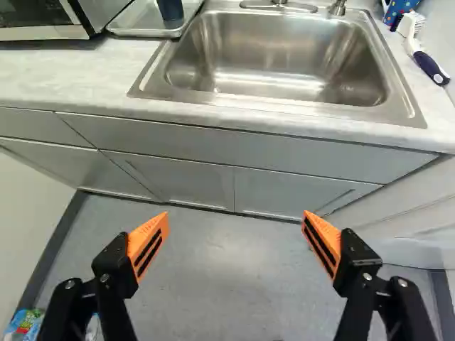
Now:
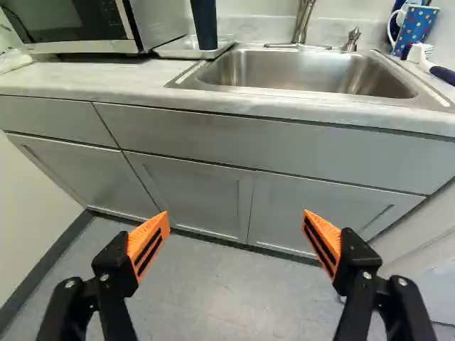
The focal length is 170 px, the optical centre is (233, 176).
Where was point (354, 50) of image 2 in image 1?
[342, 14]
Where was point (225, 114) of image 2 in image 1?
[198, 125]
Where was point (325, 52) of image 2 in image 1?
[310, 17]
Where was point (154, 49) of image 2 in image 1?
[107, 27]
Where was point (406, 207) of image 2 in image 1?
[365, 191]
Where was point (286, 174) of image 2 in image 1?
[263, 168]
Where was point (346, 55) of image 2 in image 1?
[333, 21]
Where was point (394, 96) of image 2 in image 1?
[370, 90]
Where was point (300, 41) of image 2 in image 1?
[281, 2]
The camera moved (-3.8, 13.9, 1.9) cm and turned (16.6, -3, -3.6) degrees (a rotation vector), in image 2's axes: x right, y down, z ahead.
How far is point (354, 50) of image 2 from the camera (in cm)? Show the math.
Same point in image 1: (342, 14)
Lens distortion: too large to triangulate
Estimated depth ≈ 62.8 cm
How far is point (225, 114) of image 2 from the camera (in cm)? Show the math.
Same point in image 1: (198, 125)
Lens distortion: small
Without the rotation = (198, 125) rotated by (-16.6, 3, 3.6) degrees = (210, 174)
Shift in y = 174 - 114 = 60 px
Pixels from centre = 174 - 176 = -2 px
Depth = (focal length × move down - pixels from centre × move ahead) / shift = (170 × 13.9 - (-2) × 1.9) / 60 = (2363 - (-3.8)) / 60 = 2366.8 / 60 = 39.4 cm
